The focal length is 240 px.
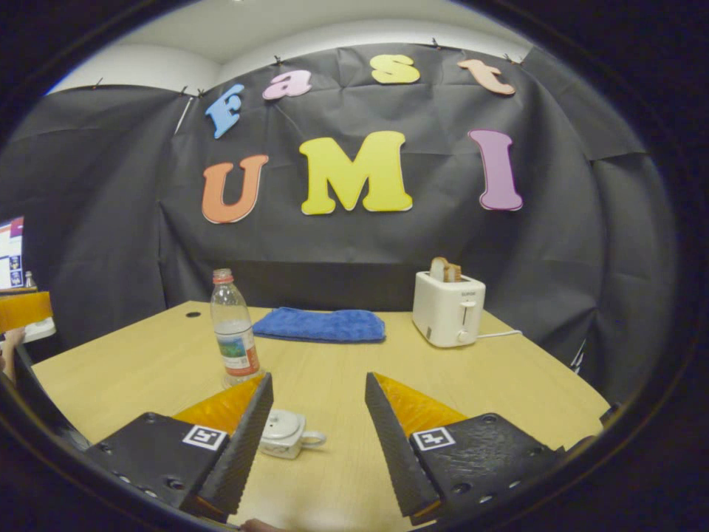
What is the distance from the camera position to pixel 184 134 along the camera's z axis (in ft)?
2.634

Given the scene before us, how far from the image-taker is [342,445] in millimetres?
222

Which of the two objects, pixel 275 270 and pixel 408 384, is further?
pixel 275 270

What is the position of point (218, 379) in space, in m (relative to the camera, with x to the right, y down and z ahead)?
(-0.244, 0.240, 0.339)

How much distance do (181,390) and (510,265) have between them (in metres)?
0.933

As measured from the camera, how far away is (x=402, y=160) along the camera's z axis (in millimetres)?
709

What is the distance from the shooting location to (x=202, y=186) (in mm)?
848

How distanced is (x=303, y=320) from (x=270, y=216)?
43.7cm

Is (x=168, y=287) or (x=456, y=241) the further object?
(x=168, y=287)

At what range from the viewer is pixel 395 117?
2.296 feet

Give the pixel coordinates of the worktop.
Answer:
(513, 384)

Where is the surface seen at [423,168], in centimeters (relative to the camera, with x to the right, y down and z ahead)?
(23.3, -35.4, 69.4)

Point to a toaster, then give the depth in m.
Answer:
(447, 309), 0.496 m

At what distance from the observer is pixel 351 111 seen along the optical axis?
0.733 meters

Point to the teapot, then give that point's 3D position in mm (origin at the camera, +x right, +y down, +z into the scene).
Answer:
(285, 434), at (-61, 190, 171)

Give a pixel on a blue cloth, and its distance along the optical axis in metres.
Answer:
(320, 324), 0.625 metres

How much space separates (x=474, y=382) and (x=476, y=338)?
0.581 feet

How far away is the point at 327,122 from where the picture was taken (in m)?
0.745

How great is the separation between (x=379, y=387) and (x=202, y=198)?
1.071 meters

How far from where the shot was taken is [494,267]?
68.8 centimetres

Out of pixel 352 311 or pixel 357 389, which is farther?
pixel 352 311
